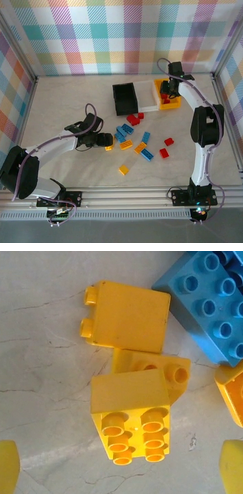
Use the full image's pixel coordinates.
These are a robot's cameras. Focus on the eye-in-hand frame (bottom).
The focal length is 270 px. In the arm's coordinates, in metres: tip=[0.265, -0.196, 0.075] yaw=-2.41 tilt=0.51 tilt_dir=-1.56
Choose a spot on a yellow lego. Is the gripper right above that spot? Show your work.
Yellow lego: at (131, 416)
Where the gripper would land: (103, 435)
Gap right in the picture ≈ 0.011 m
Gap up in the picture ≈ 0.008 m
Picture right, in the arm's axes = (cos(yaw), sin(yaw)) = (cos(-2.41), sin(-2.41)) = (-0.744, -0.668)
Picture up, in the arm's axes = (-sin(yaw), cos(yaw)) = (0.668, -0.744)
Move = gap right × picture right + gap up × picture up = 0.011 × (-0.744, -0.668) + 0.008 × (0.668, -0.744) = (-0.003, -0.013) m
Goal = tip + move = (0.265, -0.196) + (-0.003, -0.013) = (0.262, -0.209) m
Length of the move = √((-0.003)² + (-0.013)²) = 0.013 m
Lined up (within 0.02 m)? 0.013 < 0.02, so yes
